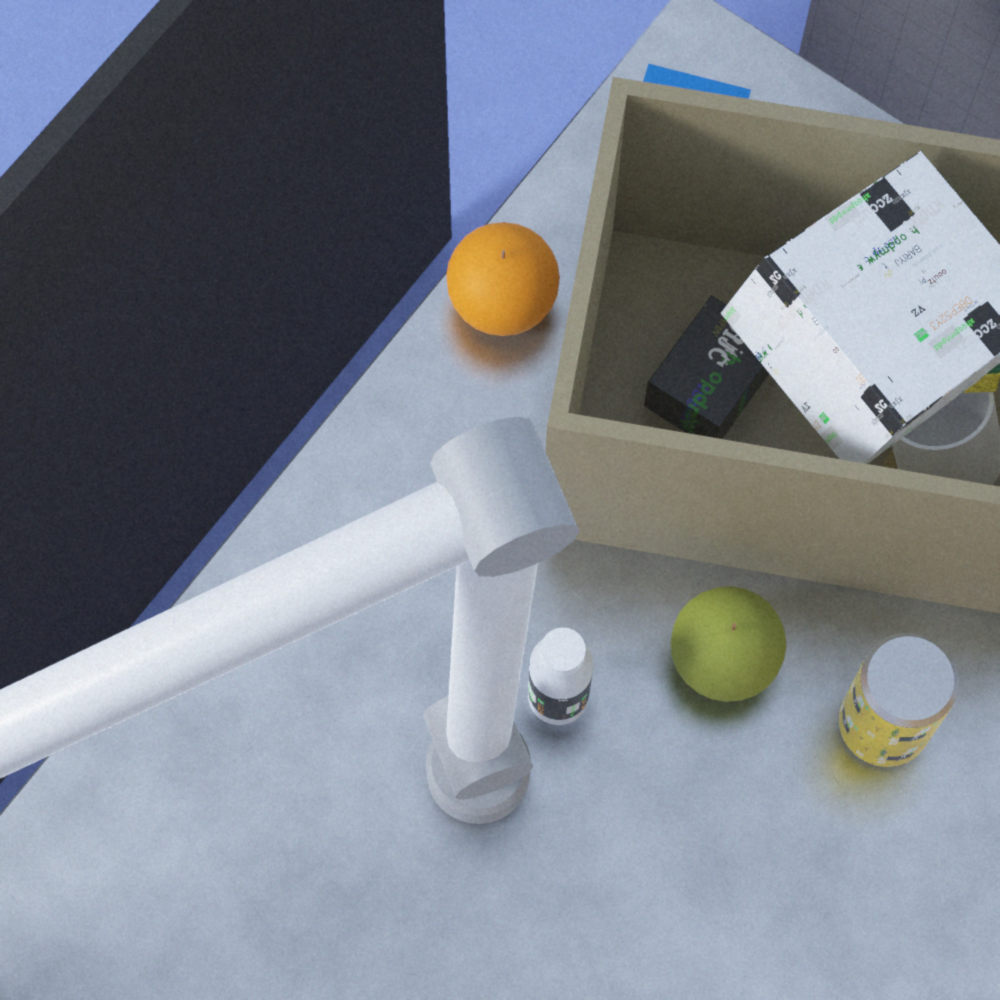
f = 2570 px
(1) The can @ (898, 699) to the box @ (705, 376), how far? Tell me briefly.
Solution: They're about 29 centimetres apart.
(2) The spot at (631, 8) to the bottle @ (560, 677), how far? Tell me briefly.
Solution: They're about 140 centimetres apart.
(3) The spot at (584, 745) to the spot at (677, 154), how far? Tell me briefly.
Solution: They're about 42 centimetres apart.
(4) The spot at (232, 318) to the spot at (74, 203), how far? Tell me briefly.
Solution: They're about 47 centimetres apart.
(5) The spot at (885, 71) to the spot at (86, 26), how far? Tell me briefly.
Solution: They're about 96 centimetres apart.
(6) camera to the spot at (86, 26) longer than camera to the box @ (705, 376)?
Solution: Yes.
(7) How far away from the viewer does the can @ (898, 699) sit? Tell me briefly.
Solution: Roughly 172 centimetres.
